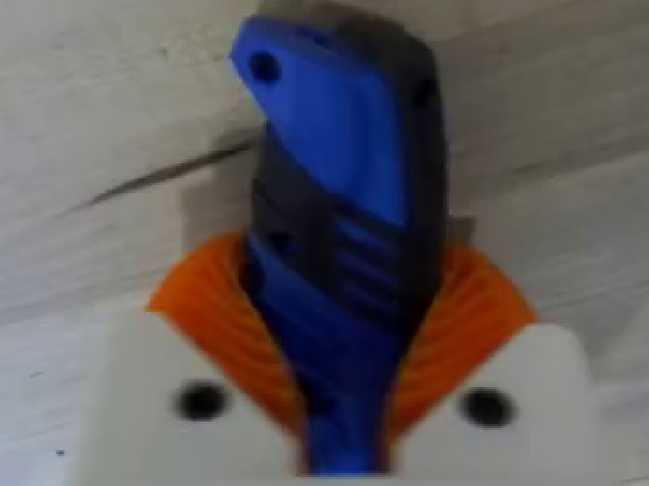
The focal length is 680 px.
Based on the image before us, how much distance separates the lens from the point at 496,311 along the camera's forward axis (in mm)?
141

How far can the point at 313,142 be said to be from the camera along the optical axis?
0.137m

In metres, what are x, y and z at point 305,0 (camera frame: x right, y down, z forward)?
(-0.004, -0.051, 0.141)

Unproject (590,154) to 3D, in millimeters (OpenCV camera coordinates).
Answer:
(60, -20, 153)

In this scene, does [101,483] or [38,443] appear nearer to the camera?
[101,483]

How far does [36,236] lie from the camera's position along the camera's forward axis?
16.3cm

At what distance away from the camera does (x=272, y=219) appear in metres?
0.153

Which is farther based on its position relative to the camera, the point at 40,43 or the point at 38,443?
the point at 38,443

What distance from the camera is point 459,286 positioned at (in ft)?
0.498

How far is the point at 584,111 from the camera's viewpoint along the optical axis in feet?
0.485

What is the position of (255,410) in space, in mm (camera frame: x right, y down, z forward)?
(-12, 28, 115)

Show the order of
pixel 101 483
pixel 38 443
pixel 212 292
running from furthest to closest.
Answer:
pixel 38 443, pixel 212 292, pixel 101 483

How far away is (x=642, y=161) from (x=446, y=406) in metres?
0.079

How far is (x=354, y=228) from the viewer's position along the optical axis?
14.2 centimetres

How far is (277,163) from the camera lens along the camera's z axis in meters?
0.145

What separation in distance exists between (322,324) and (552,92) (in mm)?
72

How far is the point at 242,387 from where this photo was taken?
120mm

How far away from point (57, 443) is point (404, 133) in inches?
5.57

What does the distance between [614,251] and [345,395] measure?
0.074 metres

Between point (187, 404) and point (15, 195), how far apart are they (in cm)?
7.2

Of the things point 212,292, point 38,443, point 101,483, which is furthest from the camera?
point 38,443

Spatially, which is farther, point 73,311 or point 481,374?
point 73,311

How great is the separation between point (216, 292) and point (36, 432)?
0.301ft
